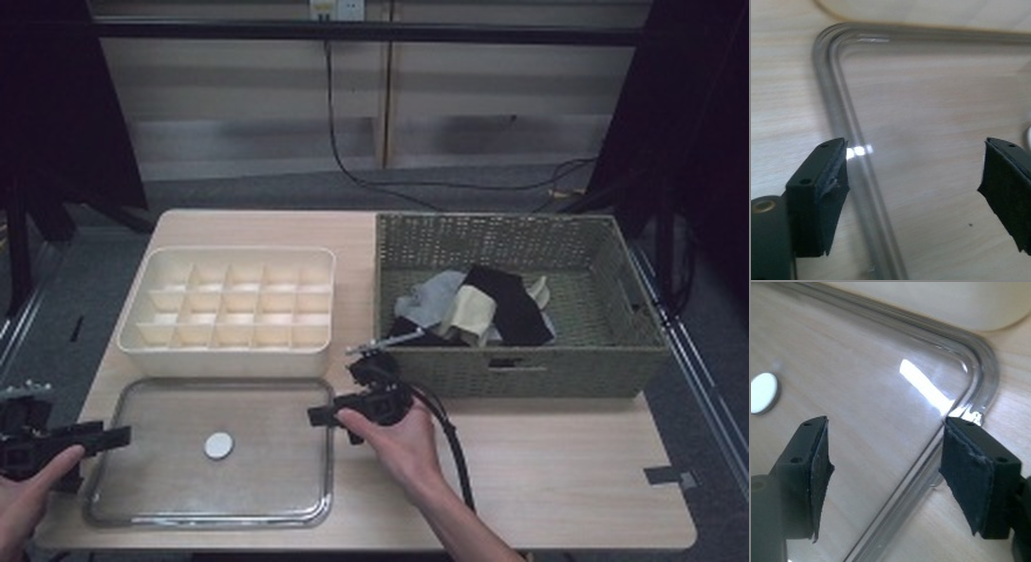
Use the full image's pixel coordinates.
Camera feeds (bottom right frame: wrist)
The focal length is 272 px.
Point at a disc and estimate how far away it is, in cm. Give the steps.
Pixel: (761, 394)
Endpoints: (751, 414), (771, 373)
Apparent span = sqrt((771 - 751)^2 + (414 - 373)^2) = 46 px
Real span ≈ 3.6 cm
Depth = focal length * real span / apparent span = 272 * 3.6 / 46 = 21.3 cm
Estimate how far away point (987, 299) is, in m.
0.119
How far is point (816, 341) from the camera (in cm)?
21.2
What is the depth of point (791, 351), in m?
0.223
